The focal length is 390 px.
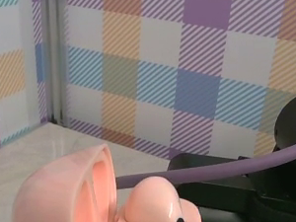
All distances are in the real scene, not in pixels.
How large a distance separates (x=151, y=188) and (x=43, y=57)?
83.4cm

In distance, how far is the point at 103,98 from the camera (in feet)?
2.904

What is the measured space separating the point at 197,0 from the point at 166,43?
0.104 meters

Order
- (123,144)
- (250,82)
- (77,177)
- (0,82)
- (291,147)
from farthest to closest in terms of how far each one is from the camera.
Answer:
(123,144) > (0,82) > (250,82) > (291,147) > (77,177)

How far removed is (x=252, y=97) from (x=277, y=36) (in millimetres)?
118

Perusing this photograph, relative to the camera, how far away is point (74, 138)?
2.687 ft

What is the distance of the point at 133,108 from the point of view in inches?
33.60

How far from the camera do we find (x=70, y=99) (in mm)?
928

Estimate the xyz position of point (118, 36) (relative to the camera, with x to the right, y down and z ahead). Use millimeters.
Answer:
(-60, -152, 814)

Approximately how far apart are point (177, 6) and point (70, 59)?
0.288 metres

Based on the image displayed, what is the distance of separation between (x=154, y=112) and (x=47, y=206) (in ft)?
2.515

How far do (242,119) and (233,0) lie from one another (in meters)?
0.218

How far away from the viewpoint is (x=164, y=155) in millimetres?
855

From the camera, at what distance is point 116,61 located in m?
0.836

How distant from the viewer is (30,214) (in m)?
0.068

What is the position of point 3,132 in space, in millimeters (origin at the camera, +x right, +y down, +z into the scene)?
(-302, 46, 811)

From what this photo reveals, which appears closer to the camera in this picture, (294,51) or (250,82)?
(294,51)

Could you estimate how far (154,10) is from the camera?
759 millimetres

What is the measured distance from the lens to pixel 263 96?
2.331 ft

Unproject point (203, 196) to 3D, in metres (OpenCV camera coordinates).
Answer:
(0.034, 0.052, 0.233)

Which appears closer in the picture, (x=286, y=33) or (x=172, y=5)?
(x=286, y=33)

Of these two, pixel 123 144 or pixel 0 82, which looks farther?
pixel 123 144

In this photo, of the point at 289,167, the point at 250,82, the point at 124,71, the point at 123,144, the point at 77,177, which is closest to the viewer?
the point at 77,177
